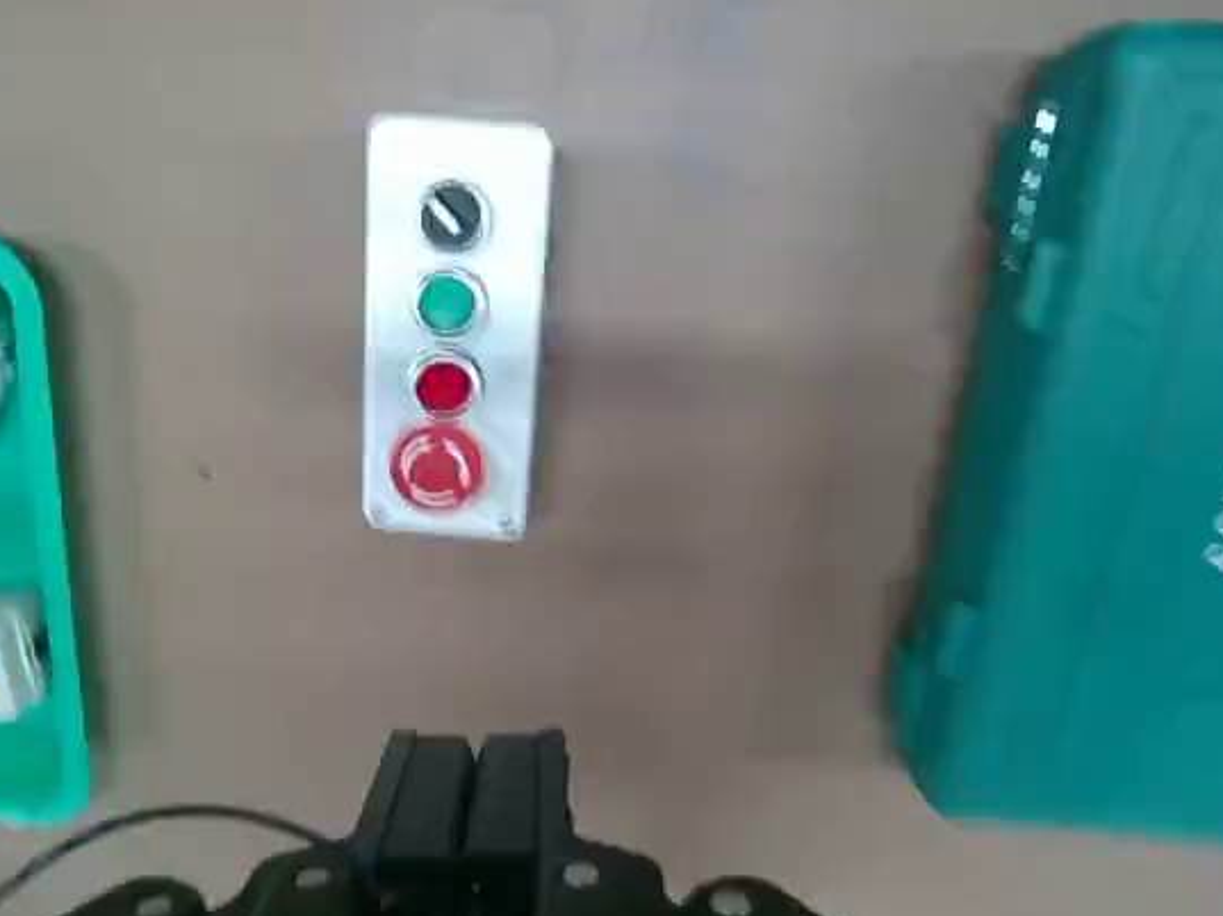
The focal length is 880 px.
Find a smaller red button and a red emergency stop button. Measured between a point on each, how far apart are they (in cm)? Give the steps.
Smaller red button: at (442, 379), depth ~ 35.9 cm
Red emergency stop button: at (438, 463), depth ~ 36.8 cm
Difference across the image ~ 3.4 cm
Depth difference = 36.8 - 35.9 = 0.9 cm
Total distance = sqrt(difference across the image**2 + depth difference**2) = sqrt(3.4**2 + 0.9**2) = 3.5 cm
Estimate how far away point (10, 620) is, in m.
0.462
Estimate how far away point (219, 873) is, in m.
0.552
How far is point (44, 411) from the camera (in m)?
0.431
